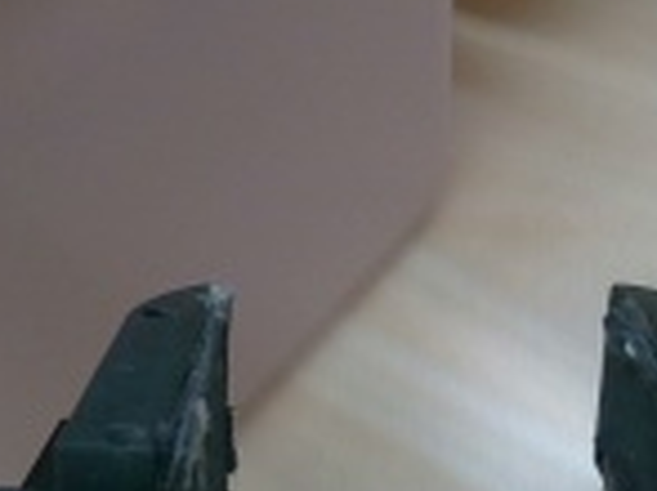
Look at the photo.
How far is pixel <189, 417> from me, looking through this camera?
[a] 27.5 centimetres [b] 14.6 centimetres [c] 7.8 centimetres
c
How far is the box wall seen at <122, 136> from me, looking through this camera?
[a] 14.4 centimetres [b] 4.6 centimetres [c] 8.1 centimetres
a
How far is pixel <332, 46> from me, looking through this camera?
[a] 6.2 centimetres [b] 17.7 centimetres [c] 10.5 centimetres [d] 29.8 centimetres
b
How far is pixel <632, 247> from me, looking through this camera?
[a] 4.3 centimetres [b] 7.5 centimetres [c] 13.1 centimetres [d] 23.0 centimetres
d
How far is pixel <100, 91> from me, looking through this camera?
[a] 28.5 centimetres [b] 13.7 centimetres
b
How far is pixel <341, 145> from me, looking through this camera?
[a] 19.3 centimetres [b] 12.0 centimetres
a
